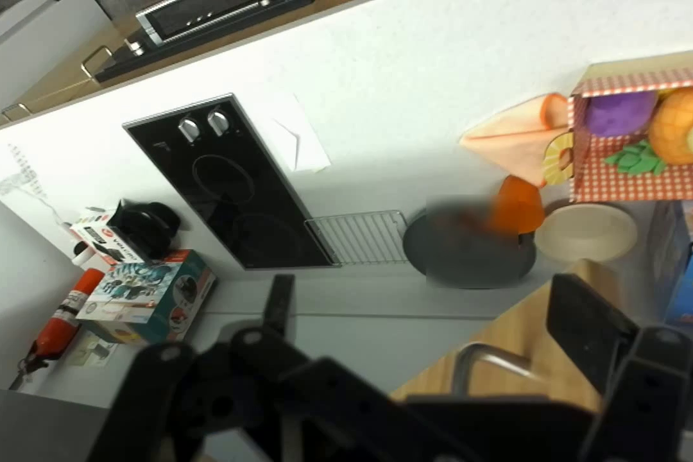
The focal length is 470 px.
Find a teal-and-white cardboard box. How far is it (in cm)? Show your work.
Position in the image: (147, 299)
Opposite edges: (120, 342), (177, 250)
Apparent size = √((177 − 120)² + (342 − 250)²) = 108 px
True size ≈ 29.6 cm
Depth = focal length × true size ÷ apparent size = 470 × 29.6 ÷ 108 = 128.8 cm
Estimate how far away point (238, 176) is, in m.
1.02
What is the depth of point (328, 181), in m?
0.94
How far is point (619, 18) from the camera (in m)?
0.57
